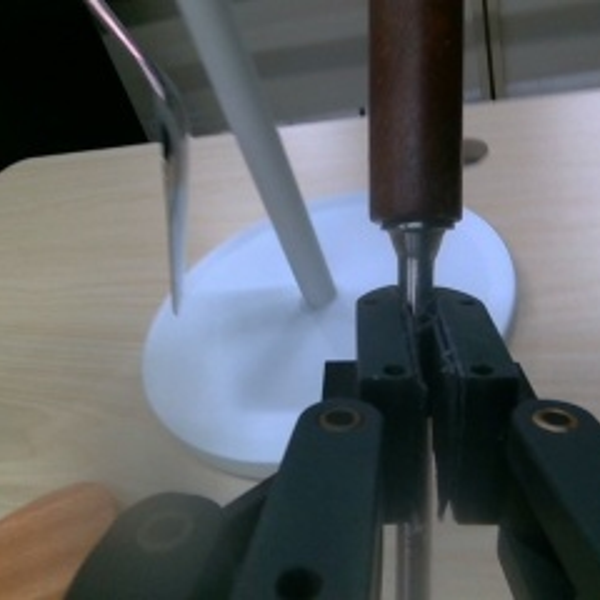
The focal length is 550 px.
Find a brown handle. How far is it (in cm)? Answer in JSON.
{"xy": [416, 26], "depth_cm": 9.5}
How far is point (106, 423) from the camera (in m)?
0.283
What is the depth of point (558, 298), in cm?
27.1
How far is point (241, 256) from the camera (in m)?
0.352
